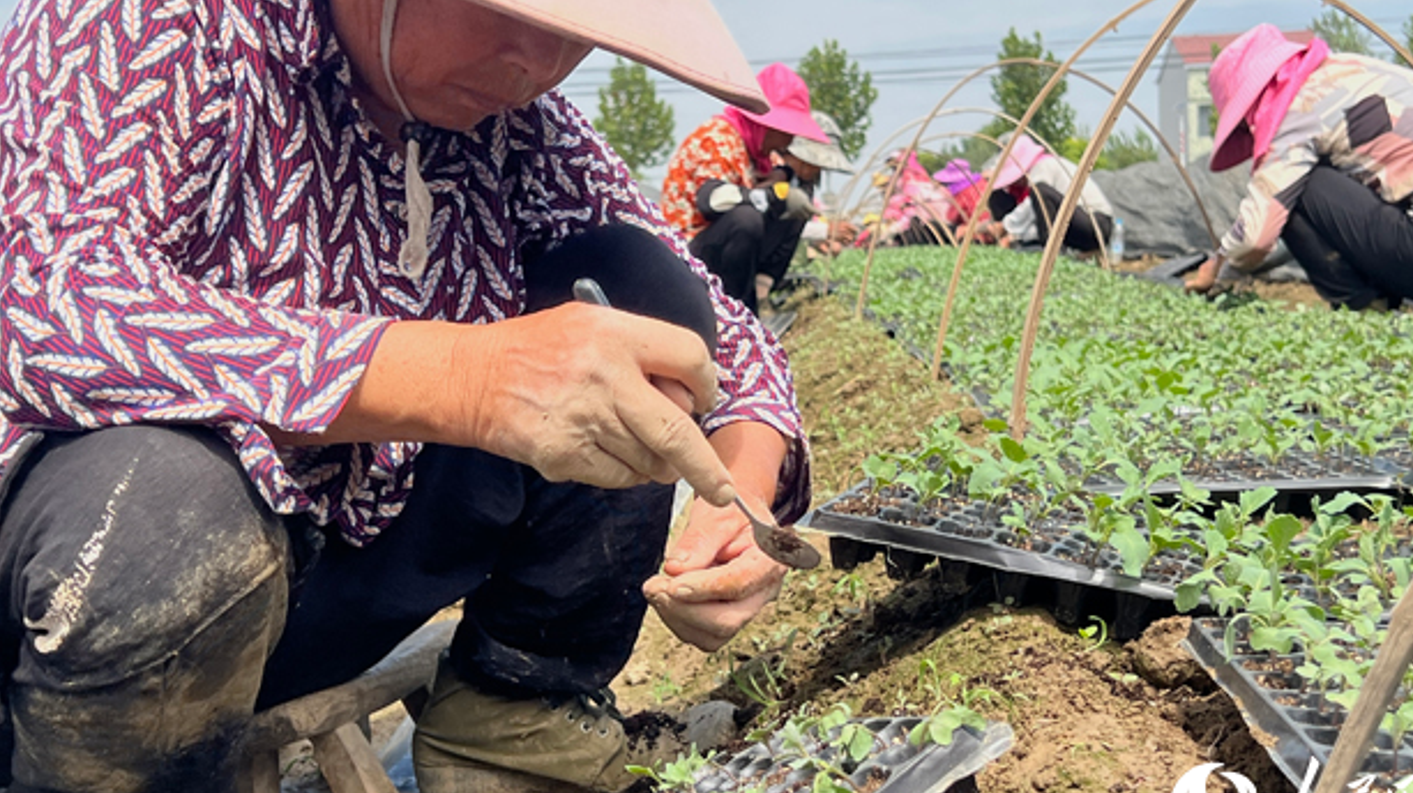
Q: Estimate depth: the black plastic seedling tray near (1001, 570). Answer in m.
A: 1.41
